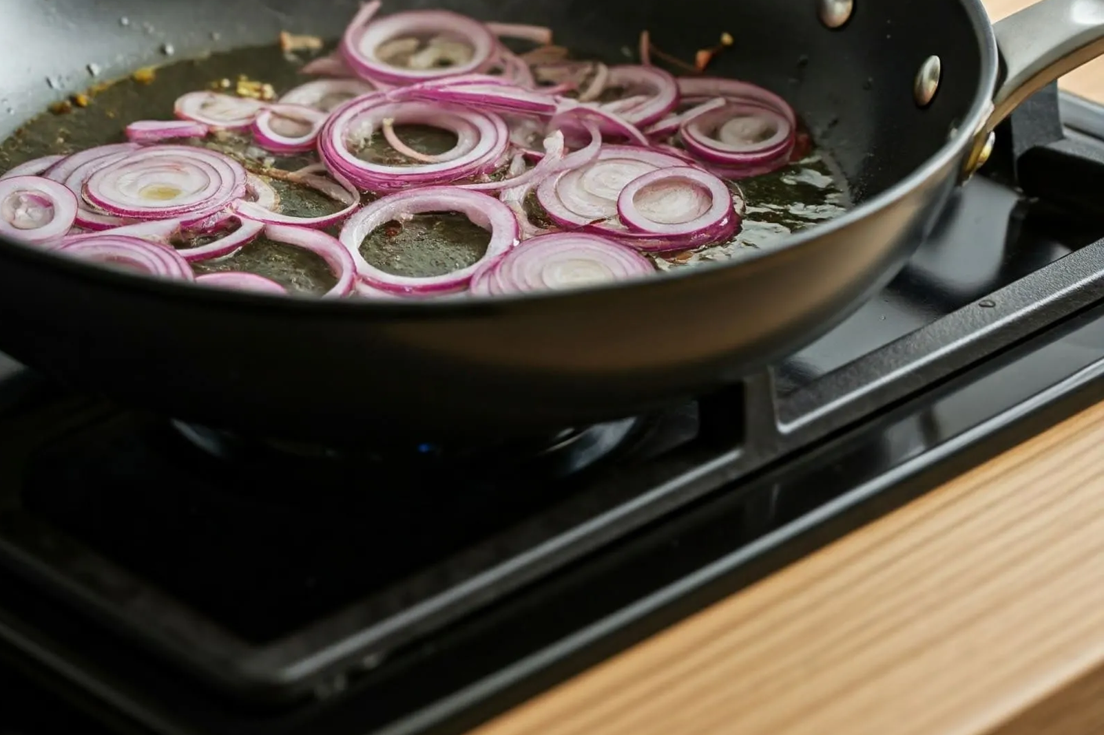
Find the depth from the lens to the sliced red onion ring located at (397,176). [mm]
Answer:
Approximately 838 mm.
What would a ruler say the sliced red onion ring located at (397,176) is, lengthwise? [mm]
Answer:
Approximately 51 mm.
